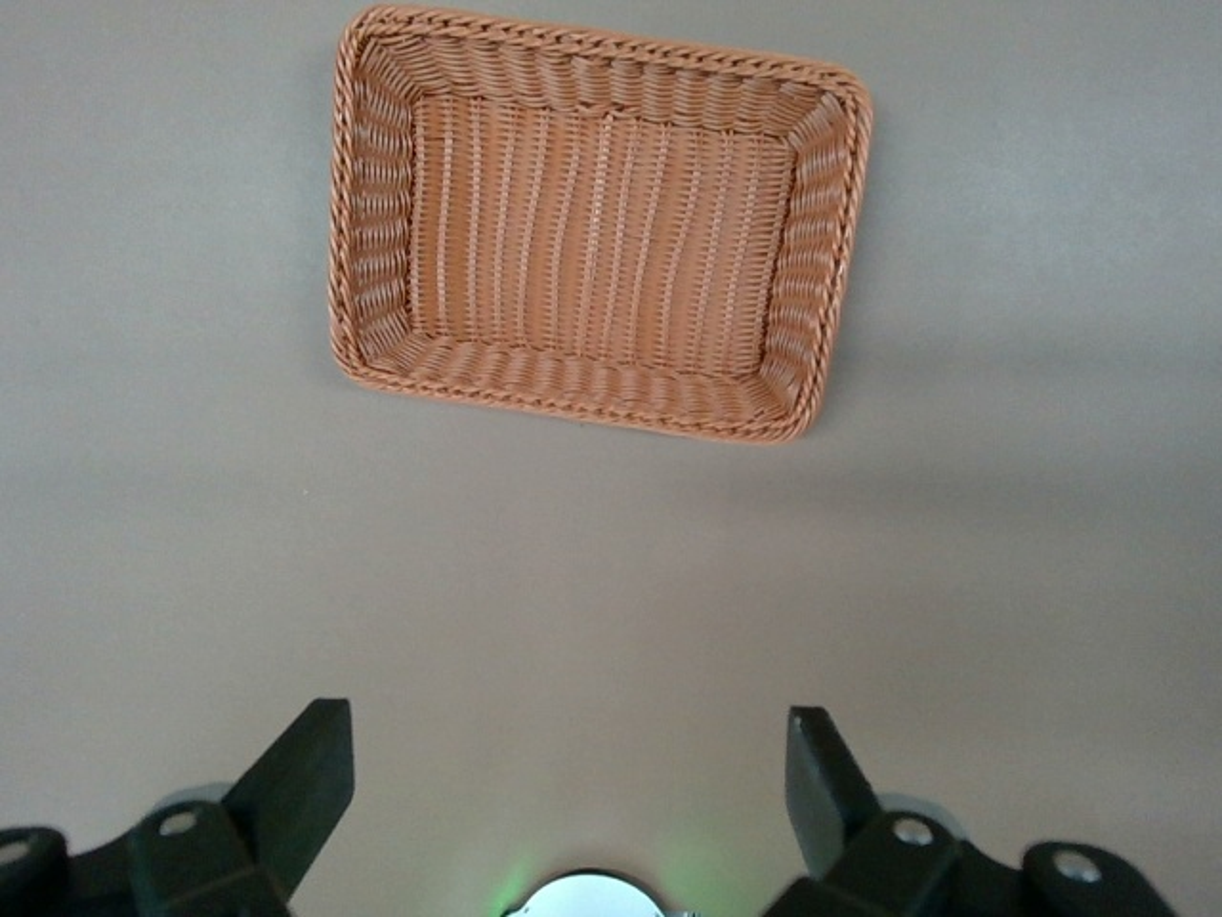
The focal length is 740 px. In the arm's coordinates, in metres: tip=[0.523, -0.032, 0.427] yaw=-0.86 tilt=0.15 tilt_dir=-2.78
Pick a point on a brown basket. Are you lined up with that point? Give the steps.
Brown basket: at (592, 224)
Where the gripper would land: (631, 423)
Offset right in the image ≈ -0.025 m
Offset up in the image ≈ 0.148 m
Image right, in the arm's axes = (cos(yaw), sin(yaw)) = (cos(-0.86), sin(-0.86)) = (0.652, -0.758)
Image up, in the arm's axes = (-sin(yaw), cos(yaw)) = (0.758, 0.652)
Move = offset right × image right + offset up × image up = -0.025 × (0.652, -0.758) + 0.148 × (0.758, 0.652) = (0.096, 0.115) m
Target = tip + move = (0.523, -0.032) + (0.096, 0.115) = (0.619, 0.083) m
Distance to move = √(0.096² + 0.115²) = 0.150 m
Lined up (within 0.02 m)? 0.150 ≥ 0.02, so no
